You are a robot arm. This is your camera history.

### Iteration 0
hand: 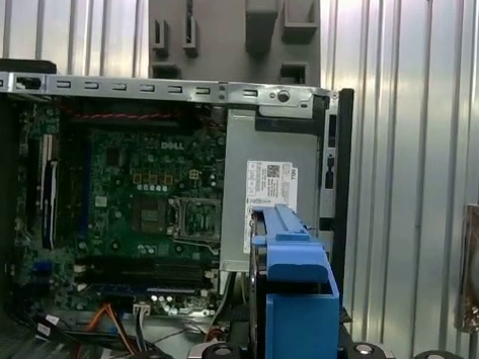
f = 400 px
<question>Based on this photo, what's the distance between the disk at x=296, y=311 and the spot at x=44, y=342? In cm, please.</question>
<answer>42.1 cm</answer>
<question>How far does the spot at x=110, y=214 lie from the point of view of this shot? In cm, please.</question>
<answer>48.3 cm</answer>

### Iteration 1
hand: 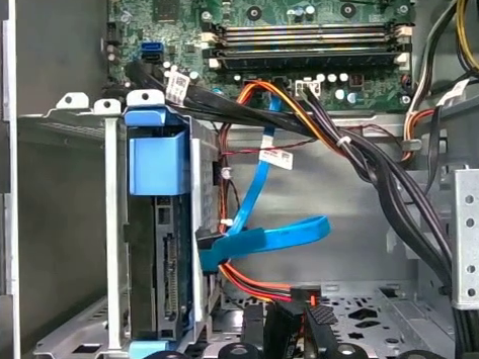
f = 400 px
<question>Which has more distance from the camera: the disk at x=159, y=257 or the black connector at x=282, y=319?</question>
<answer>The disk</answer>
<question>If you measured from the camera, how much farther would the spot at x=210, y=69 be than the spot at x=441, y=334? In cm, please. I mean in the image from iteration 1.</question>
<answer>8.4 cm</answer>
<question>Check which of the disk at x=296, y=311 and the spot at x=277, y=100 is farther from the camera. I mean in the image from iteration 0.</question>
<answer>The spot at x=277, y=100</answer>
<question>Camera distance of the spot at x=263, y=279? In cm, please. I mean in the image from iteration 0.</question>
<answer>11.7 cm</answer>
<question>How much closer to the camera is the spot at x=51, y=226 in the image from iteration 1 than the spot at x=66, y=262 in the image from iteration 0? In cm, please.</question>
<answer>24.0 cm</answer>
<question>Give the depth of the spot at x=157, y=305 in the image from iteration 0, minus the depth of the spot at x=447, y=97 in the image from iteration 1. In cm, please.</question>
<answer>23.5 cm</answer>
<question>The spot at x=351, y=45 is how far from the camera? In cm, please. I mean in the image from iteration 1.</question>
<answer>30.8 cm</answer>
